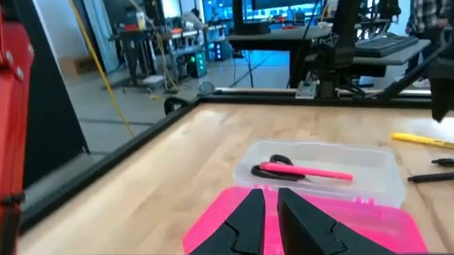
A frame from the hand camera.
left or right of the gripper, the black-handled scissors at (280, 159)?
right
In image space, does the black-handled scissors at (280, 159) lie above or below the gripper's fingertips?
above
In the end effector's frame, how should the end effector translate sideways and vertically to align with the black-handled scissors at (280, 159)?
right by 49 millimeters; down by 107 millimeters
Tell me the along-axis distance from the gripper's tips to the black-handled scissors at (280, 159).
about 309 millimeters
